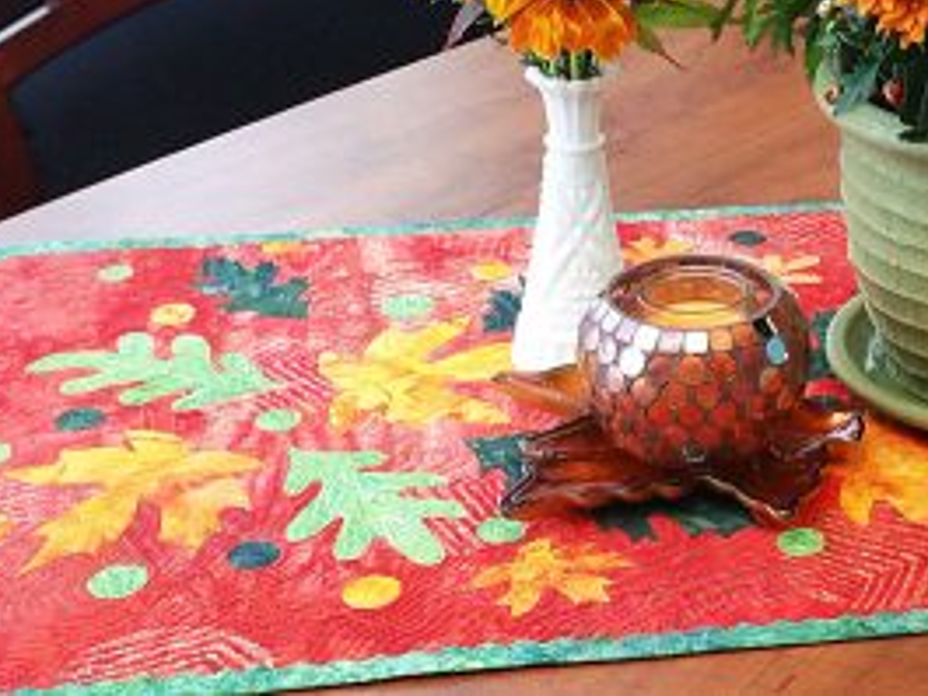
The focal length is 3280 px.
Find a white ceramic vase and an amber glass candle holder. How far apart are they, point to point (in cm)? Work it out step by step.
White ceramic vase: pixel (565, 225), depth ≈ 180.3 cm
Amber glass candle holder: pixel (681, 396), depth ≈ 167.5 cm
Difference across the image ≈ 11.0 cm
Depth difference = 180.3 − 167.5 = 12.8 cm
Straight-line distance = √(difference across the image² + depth difference²) = √(11.0² + 12.8²) = 16.9 cm
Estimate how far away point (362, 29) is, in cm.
248.1
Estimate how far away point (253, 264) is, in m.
1.966
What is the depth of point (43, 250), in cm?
198.1
